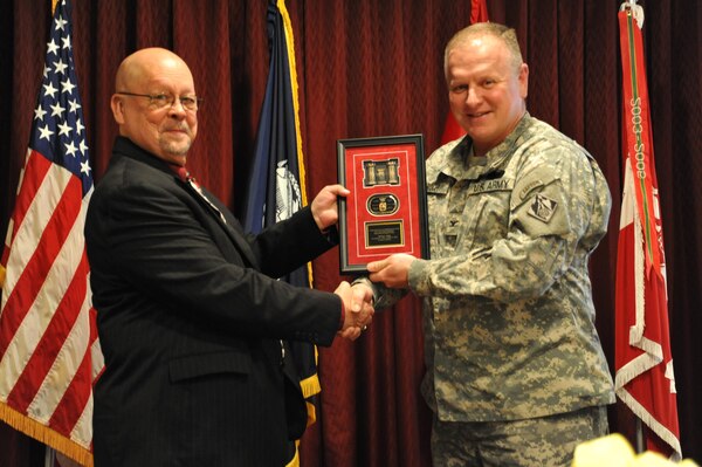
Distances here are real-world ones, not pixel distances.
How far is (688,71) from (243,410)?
10.5 feet

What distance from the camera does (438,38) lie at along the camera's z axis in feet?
13.4

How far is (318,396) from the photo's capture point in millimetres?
3838

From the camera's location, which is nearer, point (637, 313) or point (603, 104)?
point (637, 313)

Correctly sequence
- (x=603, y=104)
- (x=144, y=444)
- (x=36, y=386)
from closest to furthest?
(x=144, y=444), (x=36, y=386), (x=603, y=104)

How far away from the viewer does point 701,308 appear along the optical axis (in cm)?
410

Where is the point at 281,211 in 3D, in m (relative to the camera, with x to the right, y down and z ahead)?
(-0.33, -0.11, 3.58)

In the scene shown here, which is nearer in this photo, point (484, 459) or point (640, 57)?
point (484, 459)

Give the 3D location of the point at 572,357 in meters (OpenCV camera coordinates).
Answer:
(0.68, 0.38, 2.30)

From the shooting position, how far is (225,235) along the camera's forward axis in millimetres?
2371

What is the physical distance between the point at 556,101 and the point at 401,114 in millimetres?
856

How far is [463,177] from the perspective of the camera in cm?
254

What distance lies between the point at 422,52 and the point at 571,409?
232 cm

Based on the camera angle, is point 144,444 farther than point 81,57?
No

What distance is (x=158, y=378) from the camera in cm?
214

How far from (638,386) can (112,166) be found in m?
2.50

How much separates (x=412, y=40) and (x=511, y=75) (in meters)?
1.67

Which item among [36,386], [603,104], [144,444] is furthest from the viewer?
[603,104]

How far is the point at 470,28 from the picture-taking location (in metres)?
2.50

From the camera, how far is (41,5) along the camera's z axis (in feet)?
11.8

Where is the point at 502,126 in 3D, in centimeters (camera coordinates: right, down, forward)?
(50, -35, 248)

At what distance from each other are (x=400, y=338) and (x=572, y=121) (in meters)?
1.52

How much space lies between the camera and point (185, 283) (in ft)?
7.07
